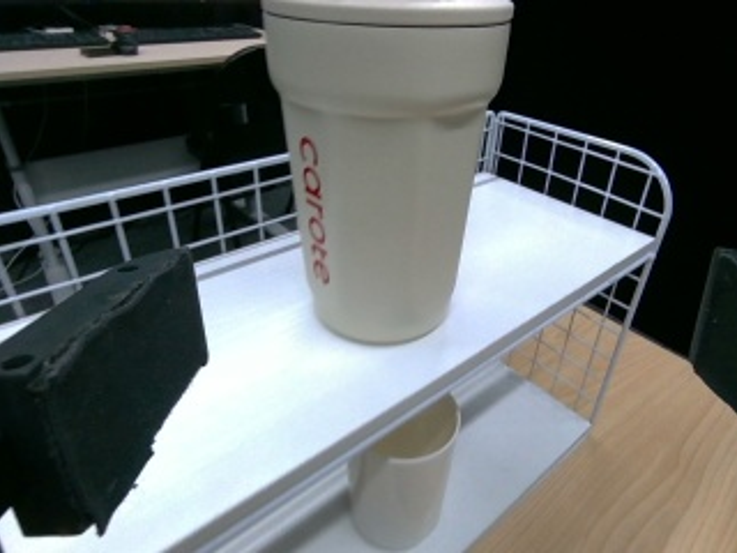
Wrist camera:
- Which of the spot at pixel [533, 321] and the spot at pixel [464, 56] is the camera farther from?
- The spot at pixel [533, 321]
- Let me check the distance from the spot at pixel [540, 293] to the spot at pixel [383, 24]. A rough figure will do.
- 17 cm
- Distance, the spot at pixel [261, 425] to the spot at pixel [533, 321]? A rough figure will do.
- 14 cm
